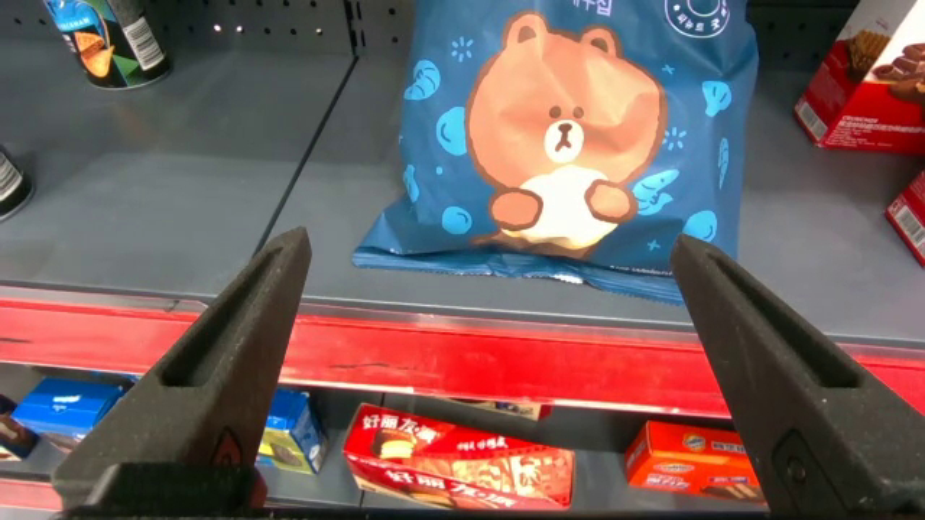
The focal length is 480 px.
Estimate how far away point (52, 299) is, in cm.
23.8
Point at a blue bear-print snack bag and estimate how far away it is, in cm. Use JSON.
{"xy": [580, 96], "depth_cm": 17.2}
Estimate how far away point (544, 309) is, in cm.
21.5
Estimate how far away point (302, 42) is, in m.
0.389
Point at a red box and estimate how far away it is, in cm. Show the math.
Location: (435, 462)
Opposite edges: (345, 442), (570, 494)
Size in the image = √((570 - 345)² + (494 - 442)²) = 231 px
Actual size ≈ 21.9 cm
Distance from the camera = focal length × actual size / size in the image = 480 × 21.9 / 231 = 45.5 cm
